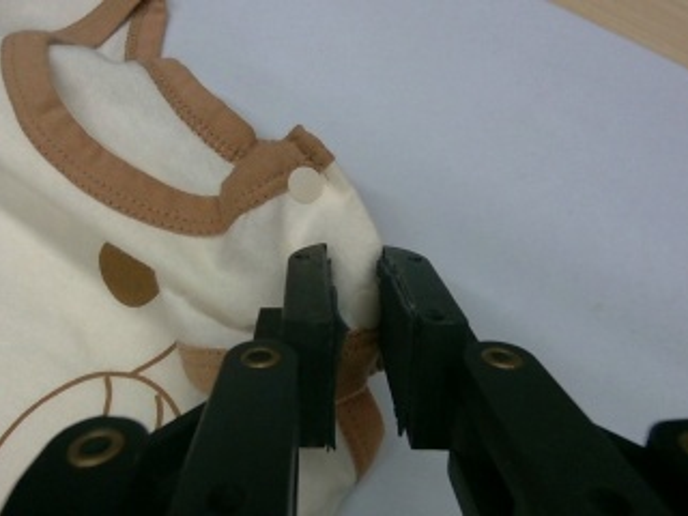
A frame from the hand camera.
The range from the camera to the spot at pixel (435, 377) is 7.6 cm.
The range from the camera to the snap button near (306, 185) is 11.5 cm.
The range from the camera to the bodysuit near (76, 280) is 13.2 cm.
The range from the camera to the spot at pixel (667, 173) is 18.3 cm.
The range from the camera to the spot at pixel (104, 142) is 12.7 cm.
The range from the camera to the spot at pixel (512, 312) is 15.3 cm.
